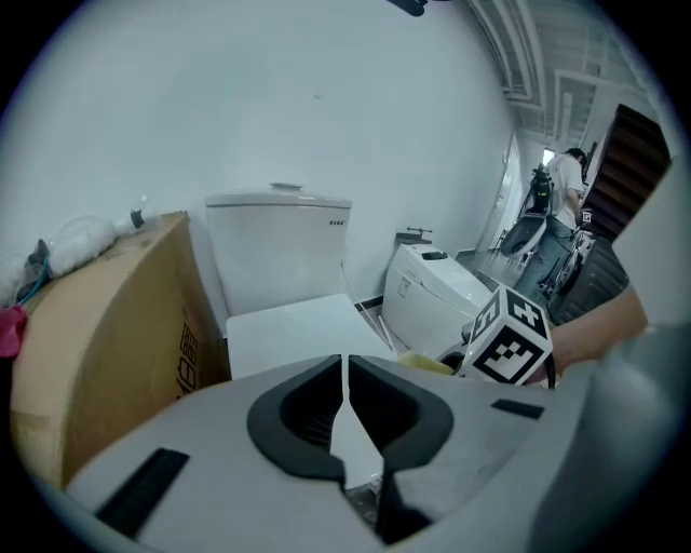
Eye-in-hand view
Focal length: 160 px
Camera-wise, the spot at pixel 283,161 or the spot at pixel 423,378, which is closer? The spot at pixel 423,378.
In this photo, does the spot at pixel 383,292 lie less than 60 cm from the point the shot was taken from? Nope.
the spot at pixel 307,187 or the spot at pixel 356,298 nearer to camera The spot at pixel 307,187.
